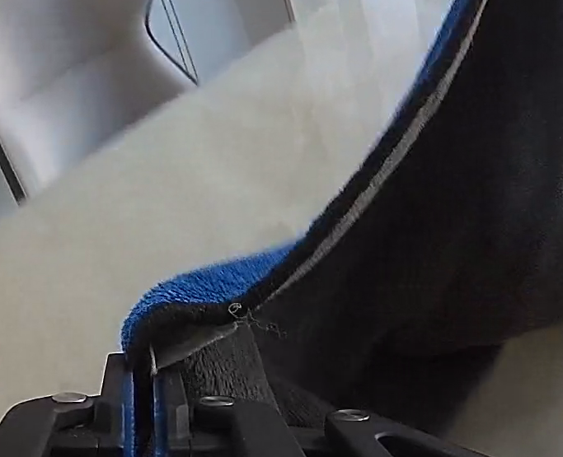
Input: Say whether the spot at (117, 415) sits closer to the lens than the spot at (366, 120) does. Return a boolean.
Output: True
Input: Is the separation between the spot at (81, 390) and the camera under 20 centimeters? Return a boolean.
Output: False
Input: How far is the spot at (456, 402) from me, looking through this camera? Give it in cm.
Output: It's roughly 31.5 centimeters from the lens.
